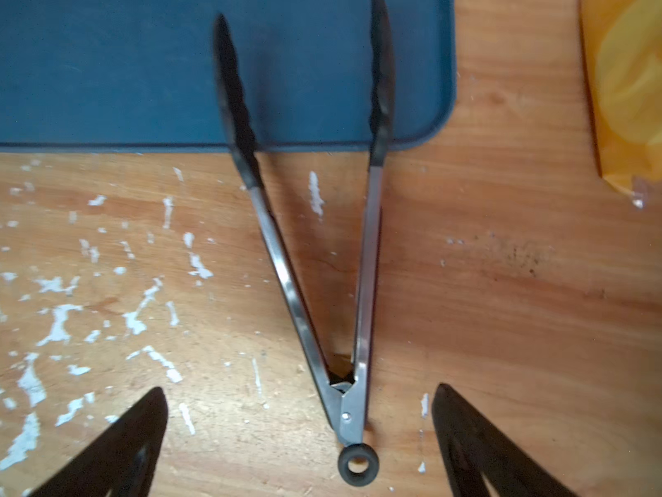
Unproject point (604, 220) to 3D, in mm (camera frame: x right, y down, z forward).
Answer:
(170, -17, 195)

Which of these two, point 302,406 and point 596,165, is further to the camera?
point 596,165

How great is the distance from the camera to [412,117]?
0.632 feet

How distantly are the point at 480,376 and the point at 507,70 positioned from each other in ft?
0.62

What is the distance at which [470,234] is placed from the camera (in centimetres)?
19.0

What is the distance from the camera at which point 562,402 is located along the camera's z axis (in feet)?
0.60

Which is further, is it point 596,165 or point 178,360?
point 596,165

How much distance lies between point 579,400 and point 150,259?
0.28 metres

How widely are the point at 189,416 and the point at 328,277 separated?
121mm

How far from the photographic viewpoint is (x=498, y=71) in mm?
202

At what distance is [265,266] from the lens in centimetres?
18.2

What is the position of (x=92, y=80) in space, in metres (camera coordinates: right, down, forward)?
(-0.175, -0.115, 0.184)

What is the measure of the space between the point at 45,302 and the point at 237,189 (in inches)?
5.99

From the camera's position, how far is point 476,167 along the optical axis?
0.638ft

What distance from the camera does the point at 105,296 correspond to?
6.89 inches

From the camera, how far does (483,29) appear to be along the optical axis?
0.669 ft

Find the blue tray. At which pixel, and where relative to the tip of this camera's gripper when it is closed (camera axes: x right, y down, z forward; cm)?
(85, 77), offset (-17.1, -16.6, 8.8)
